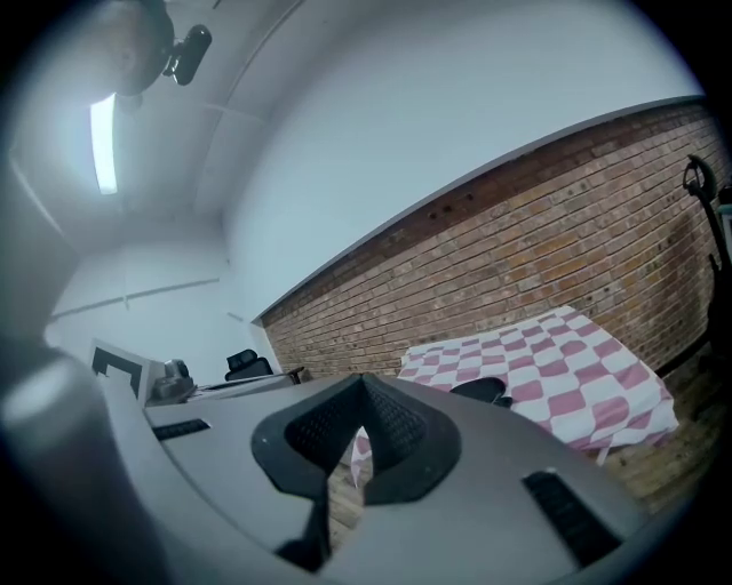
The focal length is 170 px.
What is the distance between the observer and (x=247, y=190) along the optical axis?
1478mm

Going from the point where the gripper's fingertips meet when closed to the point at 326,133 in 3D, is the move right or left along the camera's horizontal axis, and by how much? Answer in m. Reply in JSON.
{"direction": "left", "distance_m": 0.245}

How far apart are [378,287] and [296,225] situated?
2.327 ft

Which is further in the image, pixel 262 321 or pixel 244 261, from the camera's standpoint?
pixel 262 321

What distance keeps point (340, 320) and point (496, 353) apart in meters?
0.98

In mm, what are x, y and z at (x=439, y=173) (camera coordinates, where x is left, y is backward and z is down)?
(-298, -600, -483)

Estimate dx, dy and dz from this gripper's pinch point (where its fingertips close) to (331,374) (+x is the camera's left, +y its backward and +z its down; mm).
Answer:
(314, -1331, 693)

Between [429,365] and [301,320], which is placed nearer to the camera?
[429,365]

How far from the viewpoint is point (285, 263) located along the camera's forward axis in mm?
1262

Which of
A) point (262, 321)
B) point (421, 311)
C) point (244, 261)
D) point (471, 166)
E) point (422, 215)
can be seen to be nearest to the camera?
point (471, 166)

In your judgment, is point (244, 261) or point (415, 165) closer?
point (415, 165)

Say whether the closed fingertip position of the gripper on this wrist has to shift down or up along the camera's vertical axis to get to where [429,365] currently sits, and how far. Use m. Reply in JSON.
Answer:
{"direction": "down", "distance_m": 0.273}

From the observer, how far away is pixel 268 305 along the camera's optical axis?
1.56 metres

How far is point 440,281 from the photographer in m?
0.82

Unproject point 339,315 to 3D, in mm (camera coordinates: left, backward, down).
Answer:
(204, -1238, 184)

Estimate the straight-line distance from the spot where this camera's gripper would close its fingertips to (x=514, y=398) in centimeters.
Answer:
48.3

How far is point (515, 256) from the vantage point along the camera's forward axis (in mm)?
612

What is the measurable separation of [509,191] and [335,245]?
90.6 cm

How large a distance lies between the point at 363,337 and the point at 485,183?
3.664 ft

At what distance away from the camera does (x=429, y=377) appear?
1.990 feet

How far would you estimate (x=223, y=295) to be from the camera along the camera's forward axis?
1.90m

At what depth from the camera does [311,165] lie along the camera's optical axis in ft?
3.11

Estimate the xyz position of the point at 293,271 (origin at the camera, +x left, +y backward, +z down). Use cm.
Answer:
(54.6, -122.1, -14.3)

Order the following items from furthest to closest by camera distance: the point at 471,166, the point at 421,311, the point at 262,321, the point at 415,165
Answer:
1. the point at 262,321
2. the point at 421,311
3. the point at 415,165
4. the point at 471,166

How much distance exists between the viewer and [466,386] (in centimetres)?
41.9

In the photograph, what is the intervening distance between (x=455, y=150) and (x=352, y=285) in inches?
35.68

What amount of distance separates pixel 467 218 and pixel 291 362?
2.11 m
